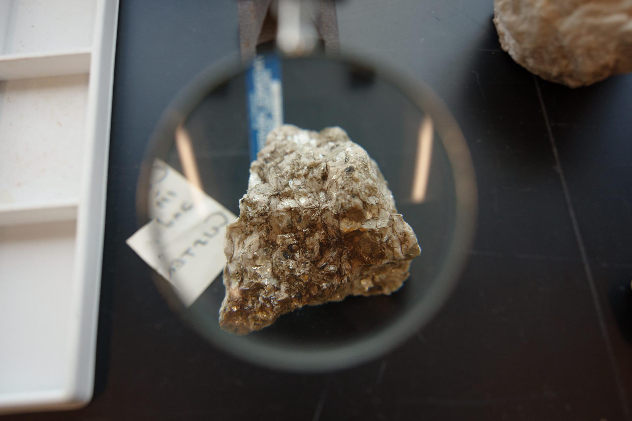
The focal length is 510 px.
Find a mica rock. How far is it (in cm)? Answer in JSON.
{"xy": [312, 231], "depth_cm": 13.8}
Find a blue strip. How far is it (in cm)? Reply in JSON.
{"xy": [263, 99], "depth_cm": 18.0}
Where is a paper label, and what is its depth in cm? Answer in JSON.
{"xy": [182, 233], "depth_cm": 17.2}
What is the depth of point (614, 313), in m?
0.164
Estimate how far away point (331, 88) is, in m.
0.181
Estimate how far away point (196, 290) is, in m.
0.168
